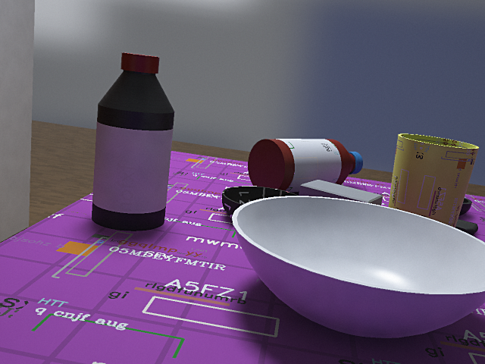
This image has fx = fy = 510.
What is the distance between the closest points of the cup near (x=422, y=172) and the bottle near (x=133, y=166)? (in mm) approximately 208 millimetres
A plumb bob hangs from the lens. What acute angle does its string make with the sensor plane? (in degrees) approximately 13 deg
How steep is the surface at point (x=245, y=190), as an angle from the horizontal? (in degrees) approximately 83 deg
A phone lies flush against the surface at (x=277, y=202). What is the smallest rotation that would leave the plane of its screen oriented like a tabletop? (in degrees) approximately 66 deg
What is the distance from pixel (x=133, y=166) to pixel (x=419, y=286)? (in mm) approximately 228 millimetres
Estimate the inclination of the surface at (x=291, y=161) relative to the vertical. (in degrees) approximately 24 deg
